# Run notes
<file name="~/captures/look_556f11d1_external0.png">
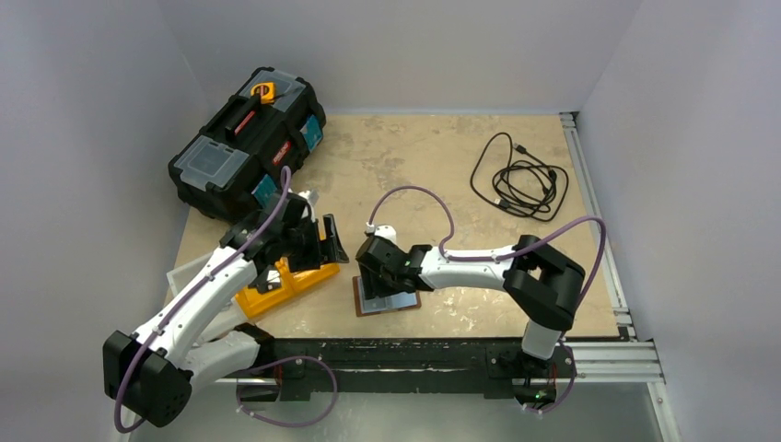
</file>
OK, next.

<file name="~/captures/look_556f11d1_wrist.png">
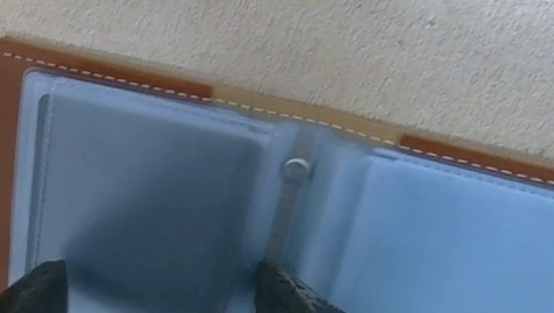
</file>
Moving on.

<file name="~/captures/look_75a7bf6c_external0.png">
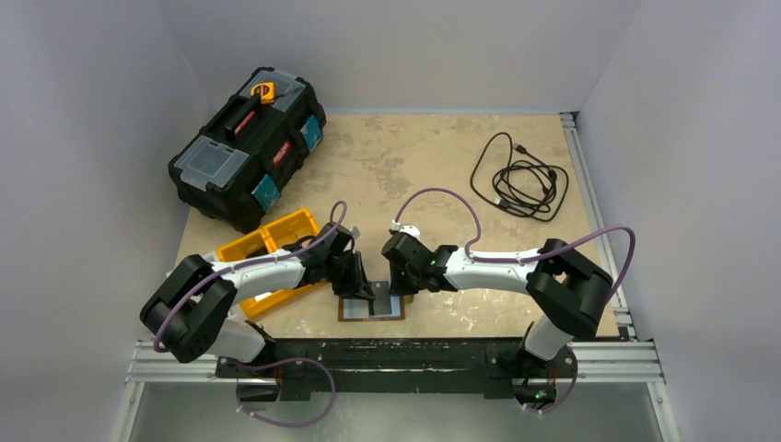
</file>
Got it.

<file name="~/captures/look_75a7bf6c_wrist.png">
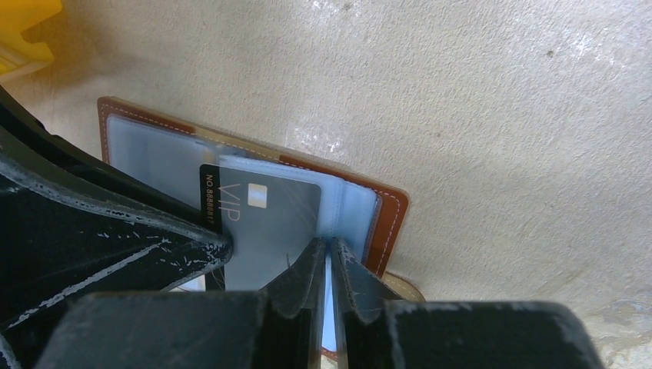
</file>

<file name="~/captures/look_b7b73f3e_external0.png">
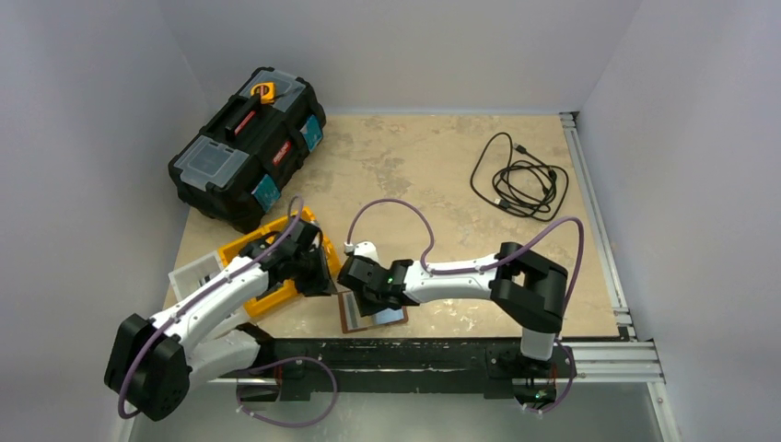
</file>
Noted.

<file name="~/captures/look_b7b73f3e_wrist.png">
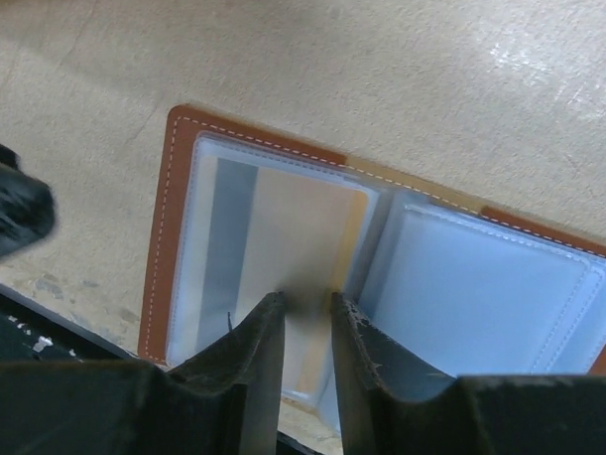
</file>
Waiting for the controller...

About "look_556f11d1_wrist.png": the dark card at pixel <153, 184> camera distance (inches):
6
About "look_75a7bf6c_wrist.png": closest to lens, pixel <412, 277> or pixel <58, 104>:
pixel <412, 277>
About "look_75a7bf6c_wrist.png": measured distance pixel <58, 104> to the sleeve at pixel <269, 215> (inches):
5
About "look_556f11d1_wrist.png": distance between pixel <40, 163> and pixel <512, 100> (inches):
4
